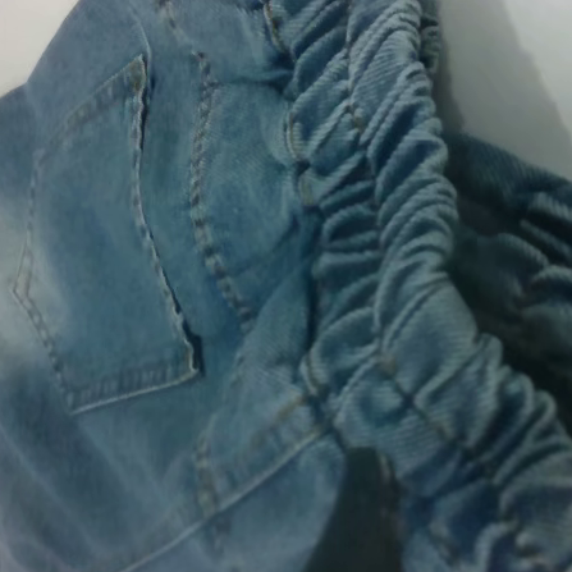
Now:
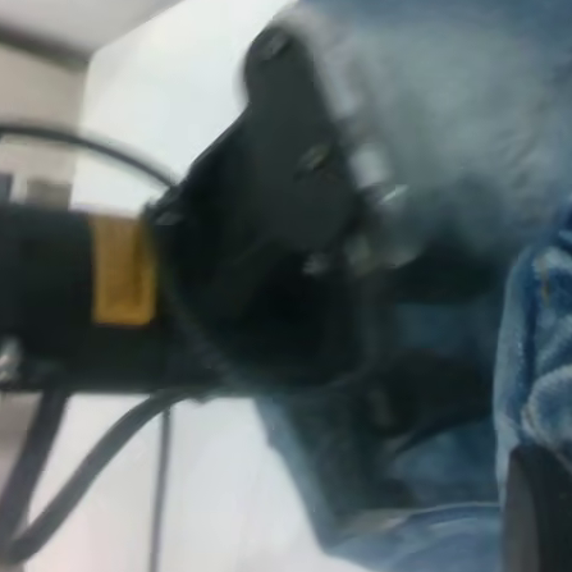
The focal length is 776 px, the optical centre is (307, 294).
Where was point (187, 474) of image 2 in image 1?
out of view
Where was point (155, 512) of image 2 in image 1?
out of view
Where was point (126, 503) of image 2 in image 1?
out of view
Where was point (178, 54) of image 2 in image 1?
out of view
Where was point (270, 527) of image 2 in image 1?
out of view
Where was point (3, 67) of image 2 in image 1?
out of view
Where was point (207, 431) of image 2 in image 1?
out of view
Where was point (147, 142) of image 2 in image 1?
out of view
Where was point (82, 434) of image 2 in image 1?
out of view
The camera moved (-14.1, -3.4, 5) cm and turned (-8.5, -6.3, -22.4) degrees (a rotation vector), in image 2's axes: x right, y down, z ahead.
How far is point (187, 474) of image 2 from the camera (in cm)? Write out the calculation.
Same point in image 1: out of view, so can't triangulate
Depth ≈ 55.2 cm
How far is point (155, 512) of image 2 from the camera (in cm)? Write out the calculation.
Same point in image 1: out of view, so can't triangulate
Depth ≈ 58.9 cm
